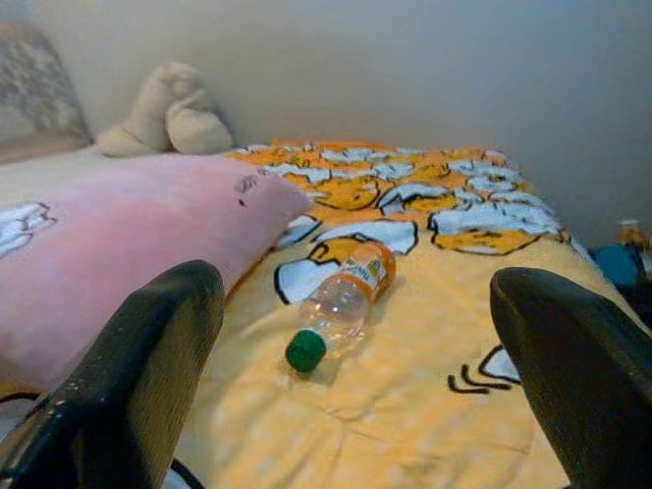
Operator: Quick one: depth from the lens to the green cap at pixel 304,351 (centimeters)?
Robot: around 33.7 centimeters
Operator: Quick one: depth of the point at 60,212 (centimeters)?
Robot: around 34.1 centimeters
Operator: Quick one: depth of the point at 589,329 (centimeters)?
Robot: around 6.9 centimeters
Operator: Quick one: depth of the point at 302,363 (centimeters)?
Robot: around 33.8 centimeters
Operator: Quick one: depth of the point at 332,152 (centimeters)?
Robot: around 133.5 centimeters
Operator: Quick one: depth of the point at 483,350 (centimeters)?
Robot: around 35.3 centimeters
